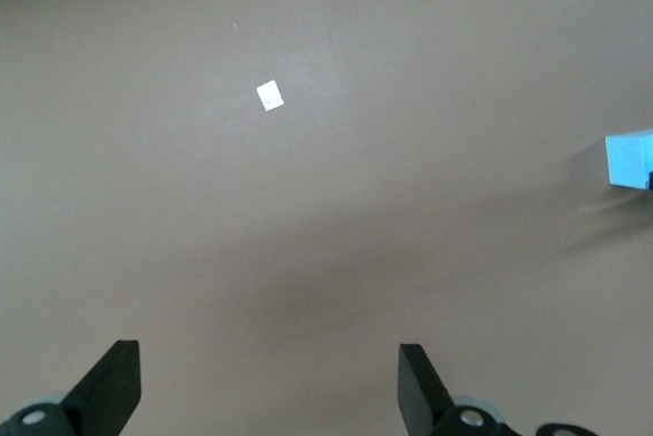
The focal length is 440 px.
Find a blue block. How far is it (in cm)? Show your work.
Position in the image: (630, 151)
Edge pixels: (631, 133), (631, 186)
Apparent span = 186 − 133 = 53 px
True span ≈ 6.3 cm
Depth = focal length × true span / apparent span = 440 × 6.3 / 53 = 52.3 cm
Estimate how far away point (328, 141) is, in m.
0.539
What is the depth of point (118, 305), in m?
0.570
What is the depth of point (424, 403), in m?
0.117
